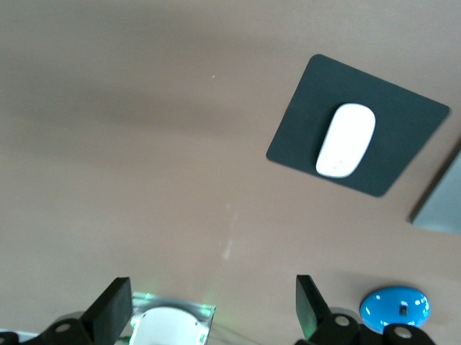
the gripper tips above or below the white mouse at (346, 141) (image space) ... below
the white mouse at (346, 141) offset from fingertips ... 0.166 meters to the right, then 0.089 meters up, then 0.226 meters forward
